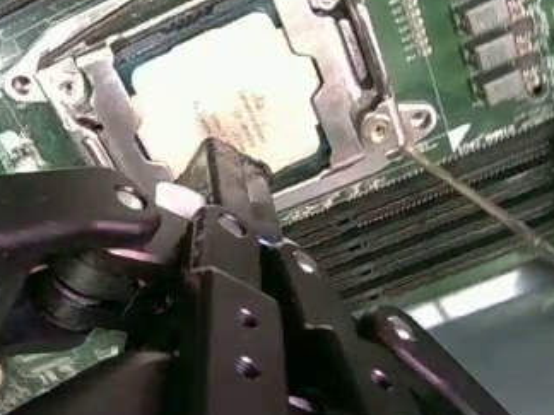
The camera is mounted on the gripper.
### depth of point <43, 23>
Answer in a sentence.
The z-distance from the camera to point <43, 23> is 168 millimetres.

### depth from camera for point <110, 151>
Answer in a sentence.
The distance between the lens and point <110, 151> is 183 millimetres.

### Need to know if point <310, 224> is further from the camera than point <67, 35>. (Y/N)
Y

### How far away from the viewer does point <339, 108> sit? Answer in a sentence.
In camera coordinates, point <339, 108> has a depth of 186 millimetres.

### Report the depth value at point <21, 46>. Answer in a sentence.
The depth of point <21, 46> is 171 millimetres.

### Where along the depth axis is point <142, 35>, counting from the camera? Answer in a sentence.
Point <142, 35> sits 171 millimetres from the camera.

